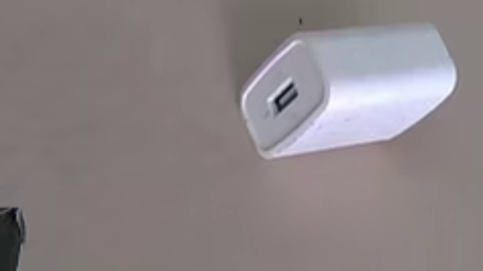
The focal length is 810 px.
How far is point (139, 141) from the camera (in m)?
0.223
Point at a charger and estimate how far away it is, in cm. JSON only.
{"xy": [351, 92], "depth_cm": 20.7}
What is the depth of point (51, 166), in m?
0.206
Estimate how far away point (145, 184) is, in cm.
21.8
